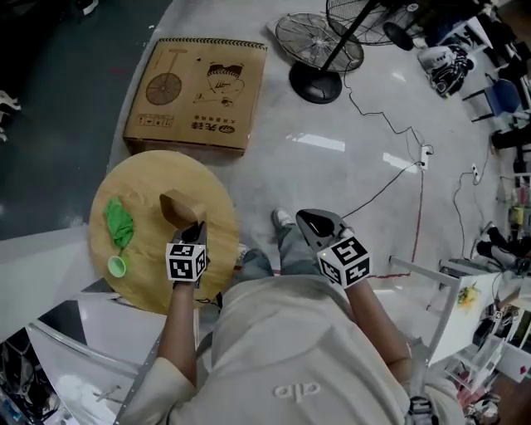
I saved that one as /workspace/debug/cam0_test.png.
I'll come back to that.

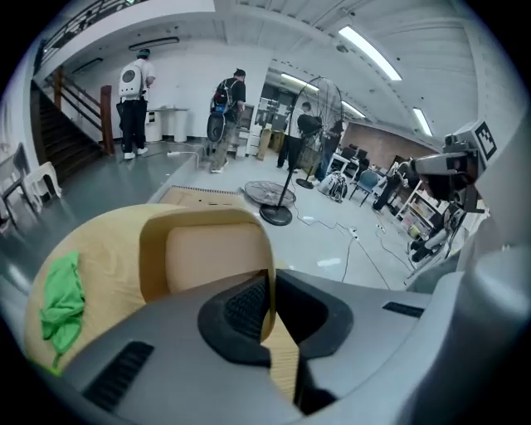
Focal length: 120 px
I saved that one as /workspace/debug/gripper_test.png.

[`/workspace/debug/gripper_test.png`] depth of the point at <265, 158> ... 354 cm
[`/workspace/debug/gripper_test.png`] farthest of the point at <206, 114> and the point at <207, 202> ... the point at <206, 114>
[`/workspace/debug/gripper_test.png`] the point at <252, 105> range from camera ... 244 cm
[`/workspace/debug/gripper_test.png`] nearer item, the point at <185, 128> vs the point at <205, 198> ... the point at <205, 198>
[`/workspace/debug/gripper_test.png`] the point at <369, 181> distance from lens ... 241 cm
